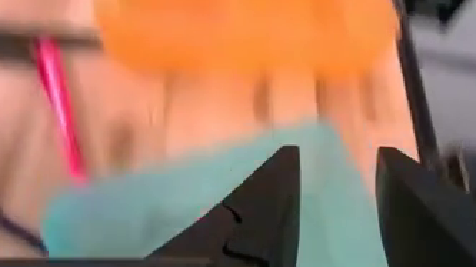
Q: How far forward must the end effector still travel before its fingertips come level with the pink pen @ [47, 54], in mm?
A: Around 257 mm
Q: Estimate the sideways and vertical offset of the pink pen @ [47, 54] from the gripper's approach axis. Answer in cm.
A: 21.5 cm to the left; 4.4 cm down
